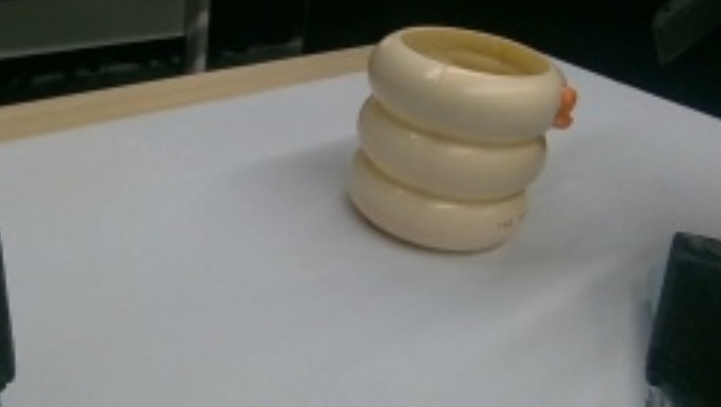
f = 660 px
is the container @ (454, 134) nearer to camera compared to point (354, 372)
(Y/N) N
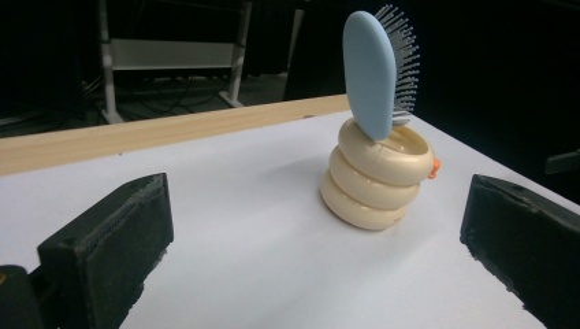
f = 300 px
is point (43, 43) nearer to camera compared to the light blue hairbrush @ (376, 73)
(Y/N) N
